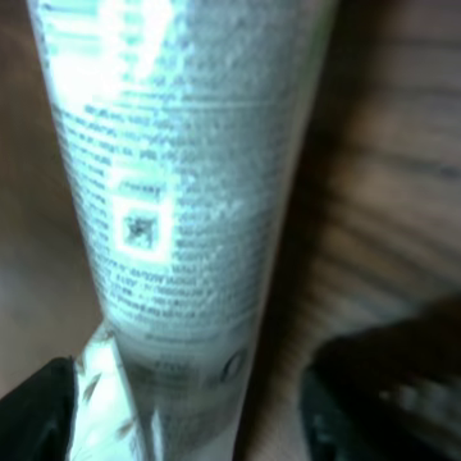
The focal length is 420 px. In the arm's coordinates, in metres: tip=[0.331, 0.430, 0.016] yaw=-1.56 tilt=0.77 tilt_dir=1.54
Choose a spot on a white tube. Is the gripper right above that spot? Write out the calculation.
White tube: pixel (182, 76)
Spot straight below the gripper: (251, 336)
Gap right in the picture: about 0.013 m (as if seen from straight overhead; perspective puts the point's pixel left of the landing spot)
Gap up in the picture: about 0.066 m
Picture right, in the arm's axes = (cos(yaw), sin(yaw)) = (cos(-1.56), sin(-1.56)) = (0.011, -1.000)
Picture up, in the arm's axes = (-sin(yaw), cos(yaw)) = (1.000, 0.011)
Move = gap right * picture right + gap up * picture up = 0.013 * (0.011, -1.000) + 0.066 * (1.000, 0.011) = (0.066, -0.012) m
Target = tip + move = (0.331, 0.430) + (0.066, -0.012) = (0.397, 0.418) m
Distance to move = sqrt(0.066^2 + (-0.012)^2) = 0.067 m
Lined up (within 0.02 m)? 0.067 >= 0.02, so no
